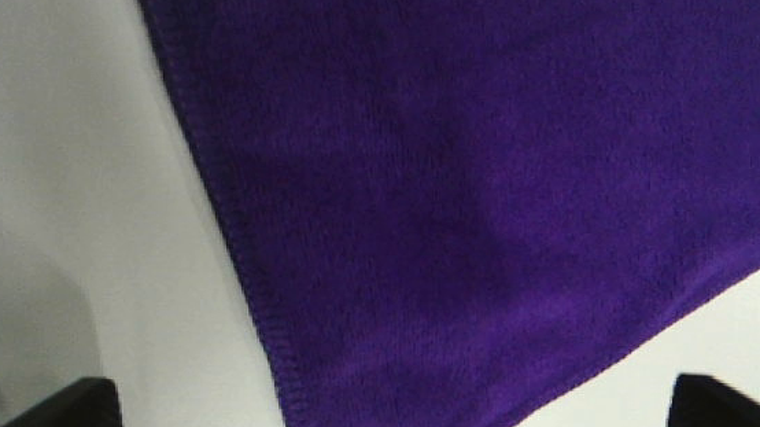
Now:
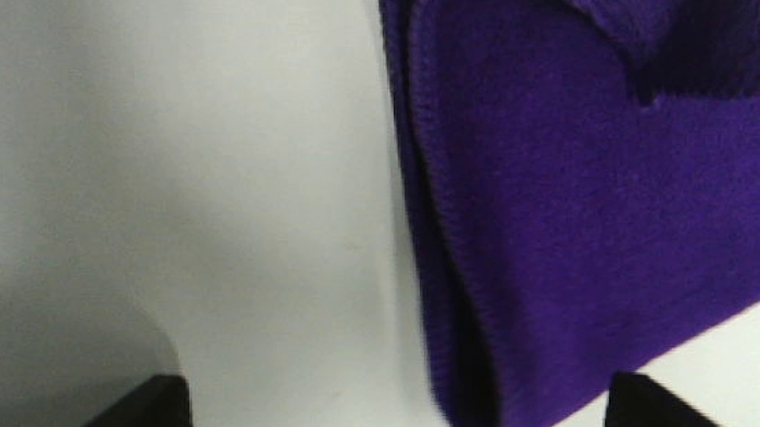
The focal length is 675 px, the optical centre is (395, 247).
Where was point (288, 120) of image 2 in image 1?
out of view
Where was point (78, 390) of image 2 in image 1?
out of view
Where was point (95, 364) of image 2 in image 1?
out of view
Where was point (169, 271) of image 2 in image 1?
out of view
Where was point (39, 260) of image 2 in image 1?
out of view
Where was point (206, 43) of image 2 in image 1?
out of view
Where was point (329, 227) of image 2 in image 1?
out of view
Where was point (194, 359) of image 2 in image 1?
out of view
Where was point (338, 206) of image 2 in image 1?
out of view
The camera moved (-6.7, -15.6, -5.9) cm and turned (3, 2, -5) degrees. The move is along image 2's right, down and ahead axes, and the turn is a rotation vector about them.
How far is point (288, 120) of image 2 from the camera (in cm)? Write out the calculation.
Match in image 1: out of view, so can't triangulate
Estimated depth ≈ 13.1 cm
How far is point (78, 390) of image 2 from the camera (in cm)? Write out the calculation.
Match in image 1: out of view, so can't triangulate
Estimated depth ≈ 11.9 cm
